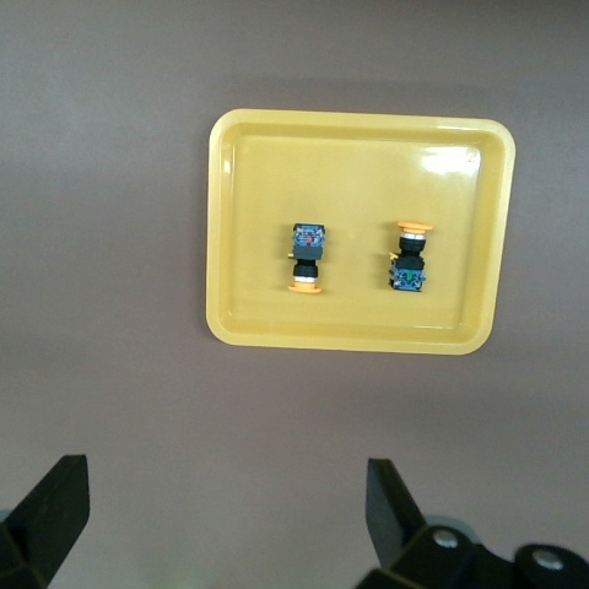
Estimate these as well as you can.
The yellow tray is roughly 0.33 m across.
